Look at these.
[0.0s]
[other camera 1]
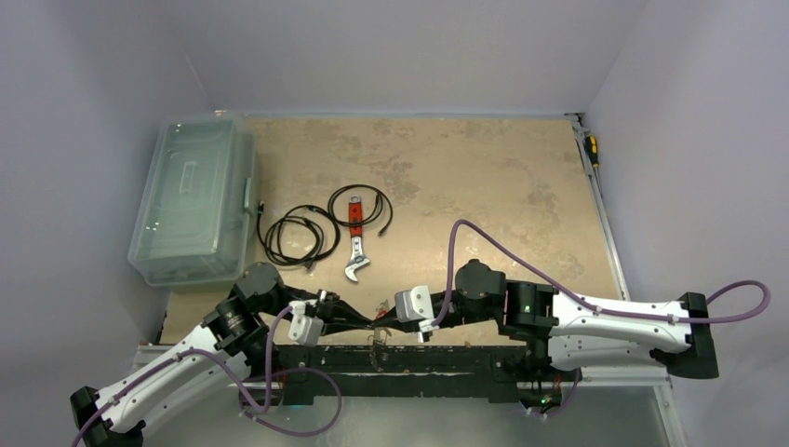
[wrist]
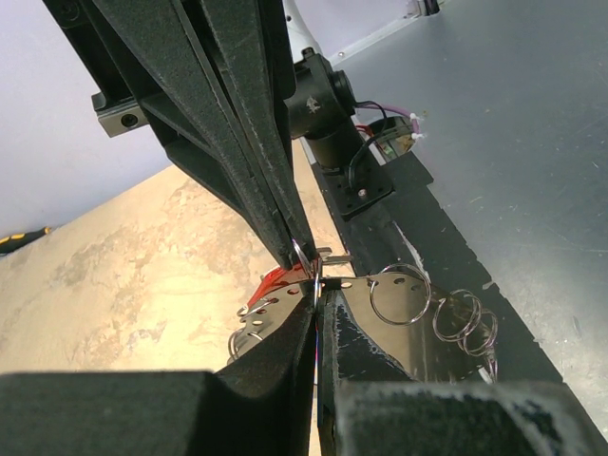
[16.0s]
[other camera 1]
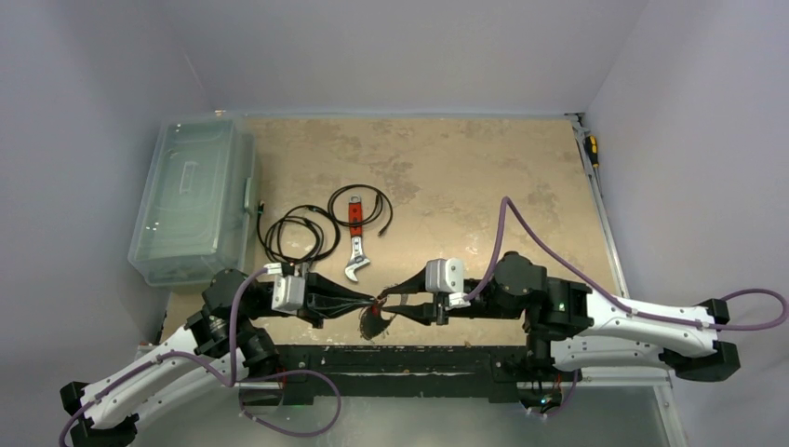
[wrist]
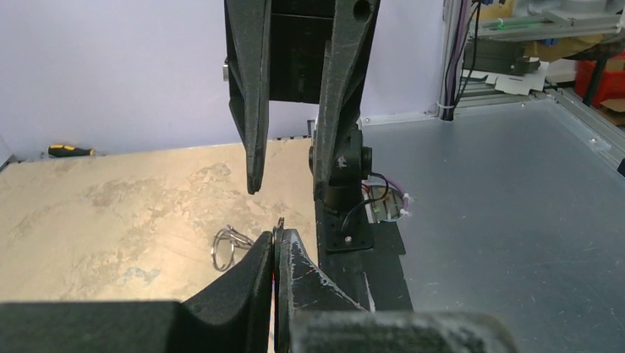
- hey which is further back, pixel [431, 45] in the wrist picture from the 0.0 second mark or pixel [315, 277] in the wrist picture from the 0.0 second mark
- pixel [431, 45] in the wrist picture from the 0.0 second mark
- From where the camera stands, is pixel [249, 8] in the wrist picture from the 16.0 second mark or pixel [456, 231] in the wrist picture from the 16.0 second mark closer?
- pixel [249, 8] in the wrist picture from the 16.0 second mark
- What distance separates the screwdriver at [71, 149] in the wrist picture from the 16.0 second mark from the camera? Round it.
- around 84 cm
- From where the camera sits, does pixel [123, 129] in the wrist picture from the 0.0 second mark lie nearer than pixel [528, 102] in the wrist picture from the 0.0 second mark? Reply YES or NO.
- YES
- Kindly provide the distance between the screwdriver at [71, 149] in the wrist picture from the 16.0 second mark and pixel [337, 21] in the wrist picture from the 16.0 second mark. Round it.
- around 91 cm
